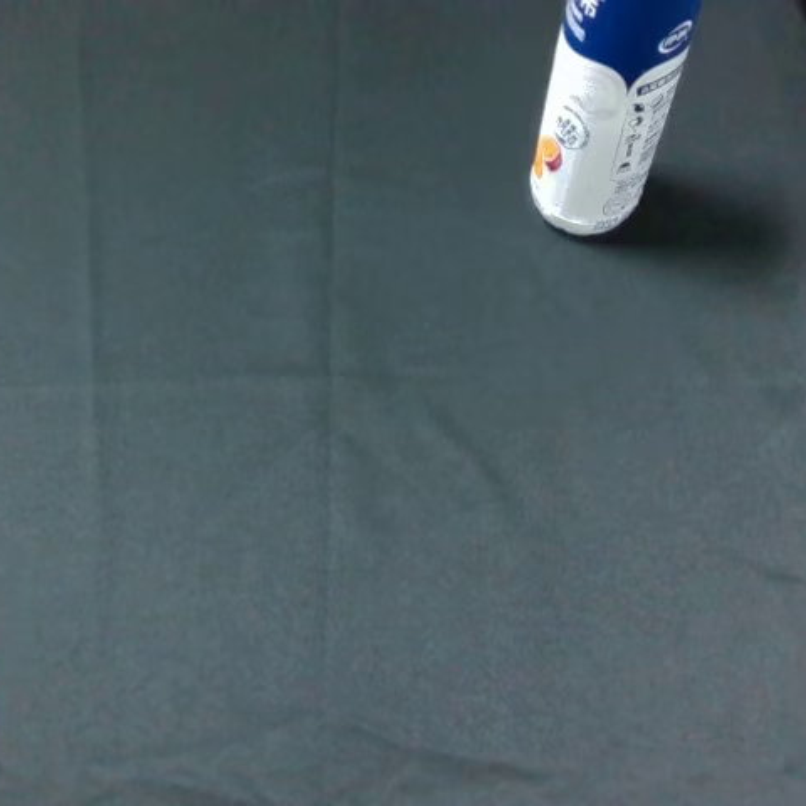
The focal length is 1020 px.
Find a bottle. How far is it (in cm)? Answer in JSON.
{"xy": [620, 49], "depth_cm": 36.9}
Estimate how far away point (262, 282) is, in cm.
45.6
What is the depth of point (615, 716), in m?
0.369
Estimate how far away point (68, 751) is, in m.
0.366
